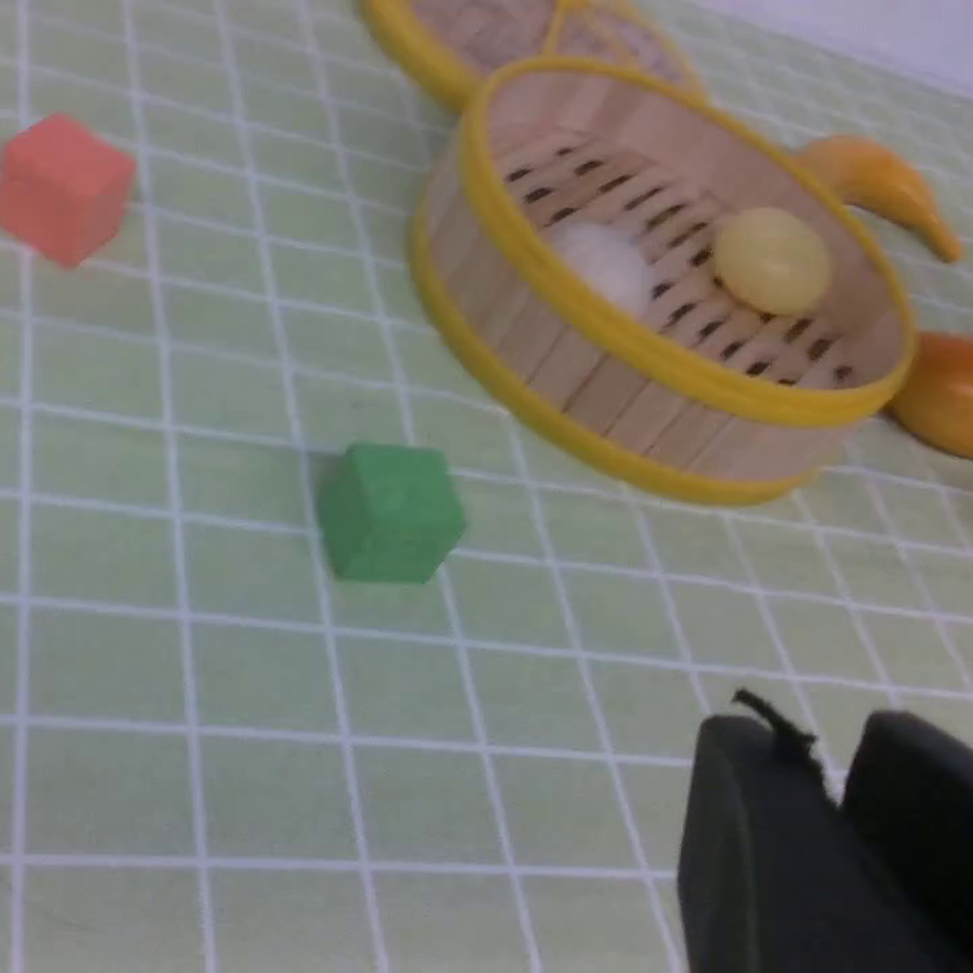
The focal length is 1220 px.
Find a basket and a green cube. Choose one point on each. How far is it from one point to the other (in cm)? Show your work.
Basket: pixel (704, 400), depth ≈ 46.9 cm
Green cube: pixel (392, 518), depth ≈ 39.6 cm
Offset across the image ≈ 13.0 cm
Depth offset = 46.9 − 39.6 = 7.3 cm
Total distance = √(offset across the image² + depth offset²) = √(13.0² + 7.3²) = 14.9 cm
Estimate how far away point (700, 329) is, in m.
0.555
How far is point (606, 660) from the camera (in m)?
0.446
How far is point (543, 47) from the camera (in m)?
0.685
